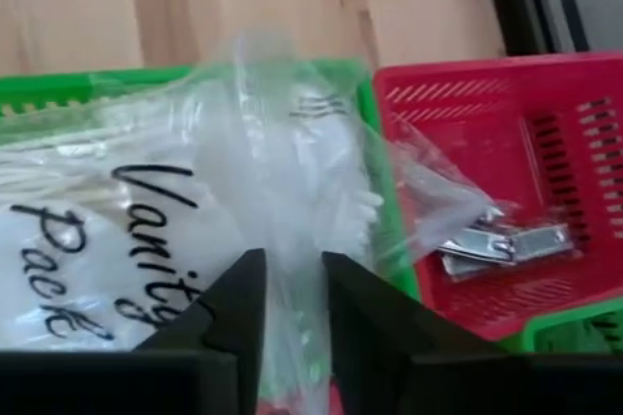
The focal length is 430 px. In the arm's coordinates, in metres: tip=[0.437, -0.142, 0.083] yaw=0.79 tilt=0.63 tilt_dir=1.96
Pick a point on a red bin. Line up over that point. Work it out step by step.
Red bin: at (541, 179)
Spot straight below the gripper: (286, 265)
Offset right in the image ~ 0.194 m
Offset up in the image ~ 0.057 m
Image right, in the arm's axes = (cos(yaw), sin(yaw)) = (cos(0.79), sin(0.79)) = (0.704, 0.710)
Image up, in the arm's axes = (-sin(yaw), cos(yaw)) = (-0.710, 0.704)
Move = offset right * image right + offset up * image up = 0.194 * (0.704, 0.710) + 0.057 * (-0.710, 0.704) = (0.096, 0.178) m
Target = tip + move = (0.437, -0.142) + (0.096, 0.178) = (0.533, 0.036) m
Length of the move = sqrt(0.096**2 + 0.178**2) = 0.202 m
Lined up already (within 0.02 m)? 0.202 >= 0.02, so no
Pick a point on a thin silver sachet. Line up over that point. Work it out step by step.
Thin silver sachet: at (500, 245)
Spot straight below the gripper: (286, 265)
Offset right in the image ~ 0.144 m
Offset up in the image ~ 0.015 m
Image right, in the arm's axes = (cos(yaw), sin(yaw)) = (cos(0.79), sin(0.79)) = (0.704, 0.710)
Image up, in the arm's axes = (-sin(yaw), cos(yaw)) = (-0.710, 0.704)
Move = offset right * image right + offset up * image up = 0.144 * (0.704, 0.710) + 0.015 * (-0.710, 0.704) = (0.091, 0.113) m
Target = tip + move = (0.437, -0.142) + (0.091, 0.113) = (0.528, -0.029) m
Length of the move = sqrt(0.091**2 + 0.113**2) = 0.145 m
Lined up already (within 0.02 m)? 0.145 >= 0.02, so no
